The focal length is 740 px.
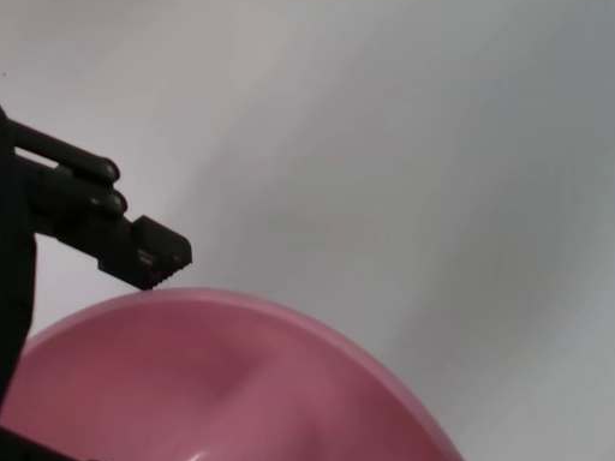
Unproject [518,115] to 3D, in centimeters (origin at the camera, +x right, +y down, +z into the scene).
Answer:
(4.9, -2.7, 17.7)

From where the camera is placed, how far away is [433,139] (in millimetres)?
183

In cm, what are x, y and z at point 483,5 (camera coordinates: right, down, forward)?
(4.2, -5.4, 18.1)

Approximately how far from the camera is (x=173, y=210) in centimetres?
19.9

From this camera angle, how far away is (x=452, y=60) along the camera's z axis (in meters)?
0.183

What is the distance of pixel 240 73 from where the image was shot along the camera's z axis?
7.81 inches

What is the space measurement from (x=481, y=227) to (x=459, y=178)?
0.042ft

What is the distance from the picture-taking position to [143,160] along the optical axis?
20.3cm

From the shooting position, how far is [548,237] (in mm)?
175

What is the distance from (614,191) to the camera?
0.172 metres

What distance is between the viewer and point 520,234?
17.6 cm

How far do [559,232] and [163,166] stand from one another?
0.333 feet

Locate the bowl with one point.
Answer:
[264, 395]

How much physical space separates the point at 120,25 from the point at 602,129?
0.426 ft

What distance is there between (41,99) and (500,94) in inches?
5.04
